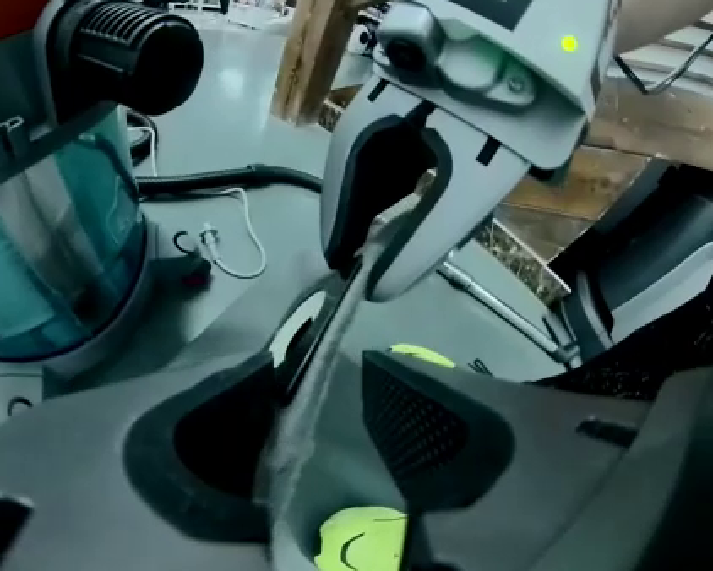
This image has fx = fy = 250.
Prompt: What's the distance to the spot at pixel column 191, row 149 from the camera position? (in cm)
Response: 51.9 cm.

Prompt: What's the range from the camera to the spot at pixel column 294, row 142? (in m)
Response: 0.730 m.

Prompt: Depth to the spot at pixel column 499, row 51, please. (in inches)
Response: 3.2 in.

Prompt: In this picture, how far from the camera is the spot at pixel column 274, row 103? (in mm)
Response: 766 mm.

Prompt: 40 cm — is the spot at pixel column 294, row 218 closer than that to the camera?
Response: Nope.

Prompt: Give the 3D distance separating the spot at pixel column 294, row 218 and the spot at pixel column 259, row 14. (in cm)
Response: 452.6 cm.

